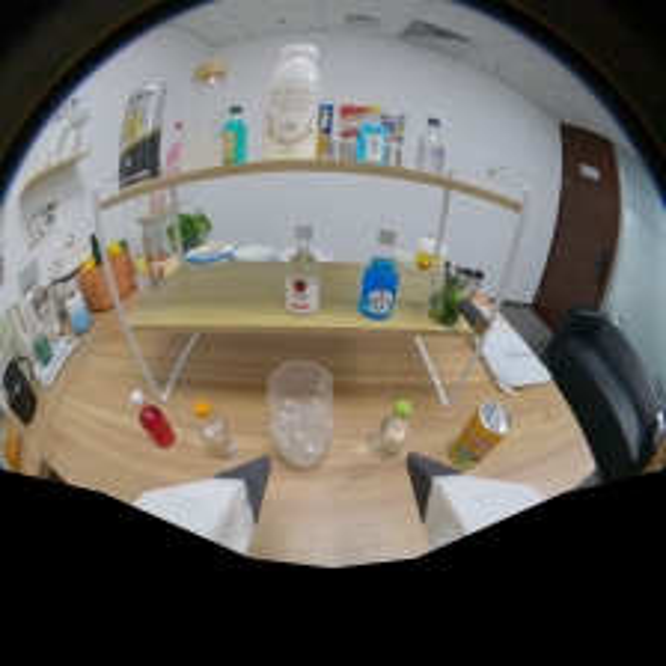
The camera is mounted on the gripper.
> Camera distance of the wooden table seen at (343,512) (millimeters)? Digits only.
253
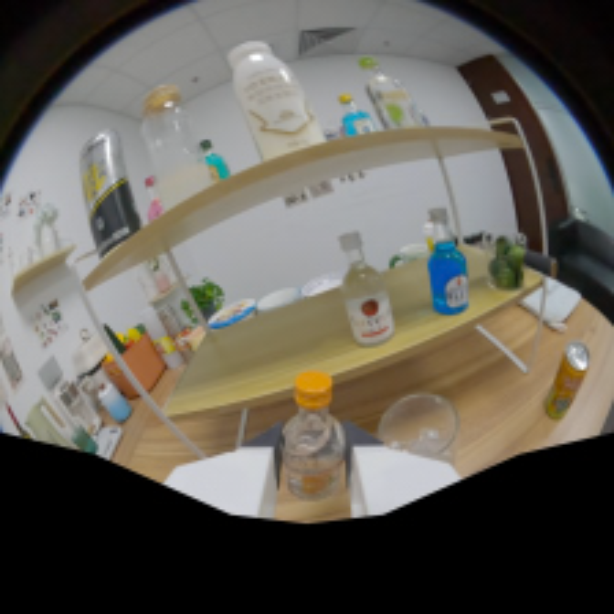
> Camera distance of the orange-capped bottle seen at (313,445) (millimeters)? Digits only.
96
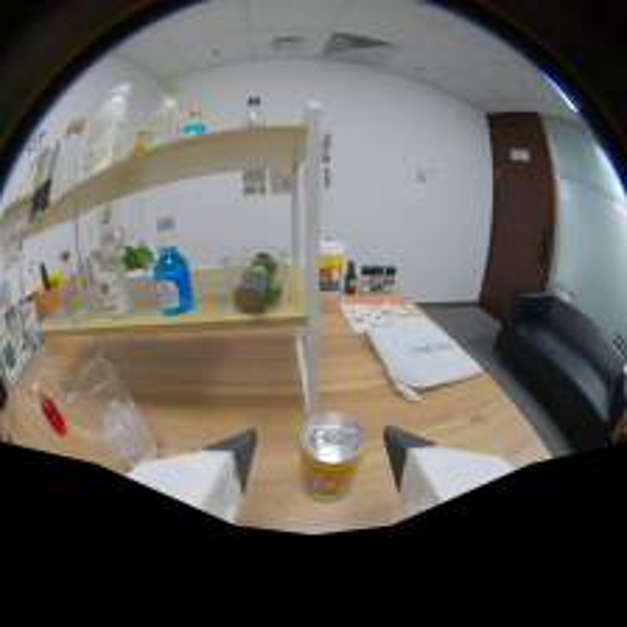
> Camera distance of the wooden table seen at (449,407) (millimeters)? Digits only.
310
